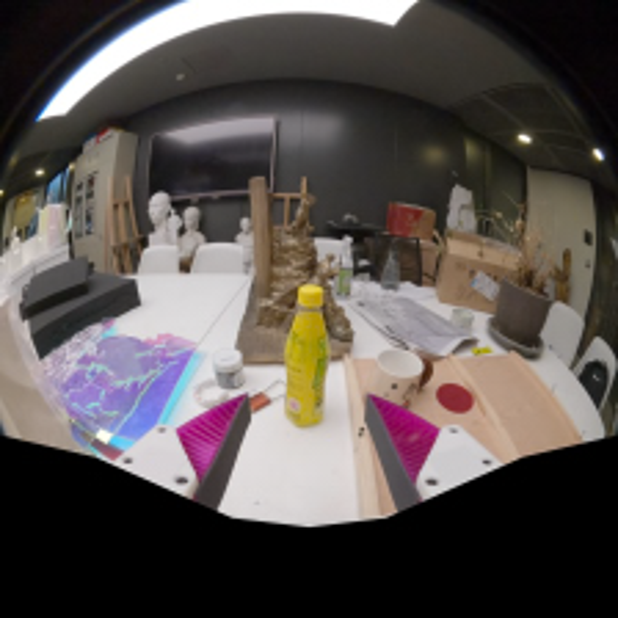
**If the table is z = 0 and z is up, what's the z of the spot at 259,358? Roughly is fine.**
2 cm.

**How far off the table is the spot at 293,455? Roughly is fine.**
0 cm.

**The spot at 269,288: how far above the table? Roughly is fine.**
12 cm.

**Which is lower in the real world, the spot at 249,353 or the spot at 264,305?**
The spot at 249,353.

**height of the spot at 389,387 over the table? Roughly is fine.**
7 cm.

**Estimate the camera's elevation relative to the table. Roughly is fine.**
32 cm.

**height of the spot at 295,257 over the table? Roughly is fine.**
19 cm.

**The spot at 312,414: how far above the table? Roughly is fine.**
3 cm.

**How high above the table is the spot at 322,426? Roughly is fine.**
0 cm.

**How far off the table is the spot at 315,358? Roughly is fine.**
14 cm.

